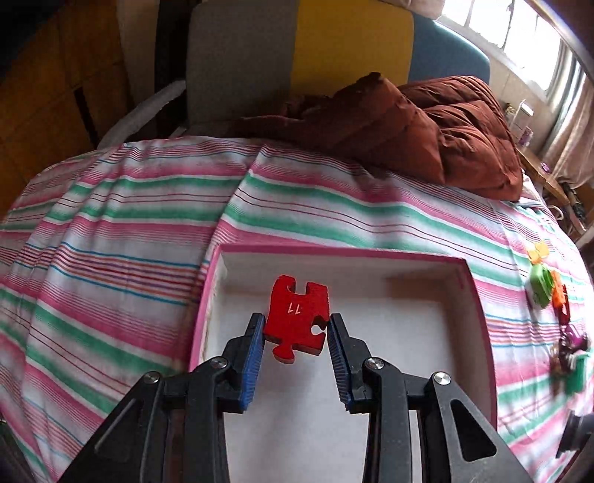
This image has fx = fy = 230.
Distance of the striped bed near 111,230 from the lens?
Approximately 18.1 centimeters
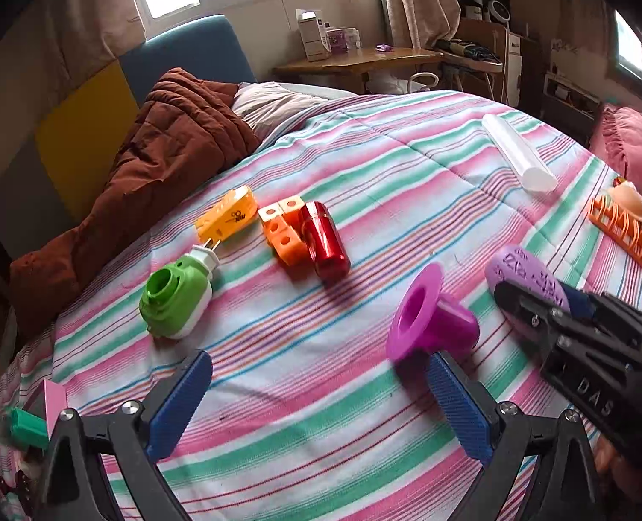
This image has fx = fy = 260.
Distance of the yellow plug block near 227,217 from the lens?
Approximately 23.4 centimeters
